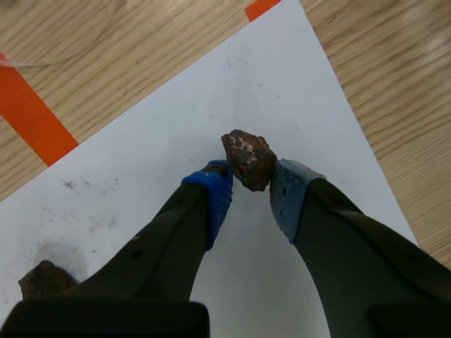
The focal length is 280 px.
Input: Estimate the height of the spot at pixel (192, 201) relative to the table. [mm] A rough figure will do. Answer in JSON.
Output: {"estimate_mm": 34}
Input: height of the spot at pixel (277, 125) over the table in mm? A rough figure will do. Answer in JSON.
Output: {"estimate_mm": 0}
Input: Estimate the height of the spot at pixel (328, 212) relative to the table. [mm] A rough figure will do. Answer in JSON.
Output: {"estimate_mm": 46}
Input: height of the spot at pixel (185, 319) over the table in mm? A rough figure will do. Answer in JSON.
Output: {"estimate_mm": 93}
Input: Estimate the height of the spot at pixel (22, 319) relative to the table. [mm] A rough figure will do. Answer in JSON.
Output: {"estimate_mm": 92}
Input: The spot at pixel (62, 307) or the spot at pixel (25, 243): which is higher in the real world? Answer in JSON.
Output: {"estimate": "spot at pixel (62, 307)"}
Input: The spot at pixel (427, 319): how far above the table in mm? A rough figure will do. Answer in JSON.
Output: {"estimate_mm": 95}
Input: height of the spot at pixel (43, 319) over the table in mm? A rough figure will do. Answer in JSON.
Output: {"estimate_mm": 92}
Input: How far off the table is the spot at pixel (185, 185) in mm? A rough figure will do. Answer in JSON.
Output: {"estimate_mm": 22}
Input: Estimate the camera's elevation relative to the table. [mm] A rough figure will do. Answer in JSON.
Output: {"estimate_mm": 132}
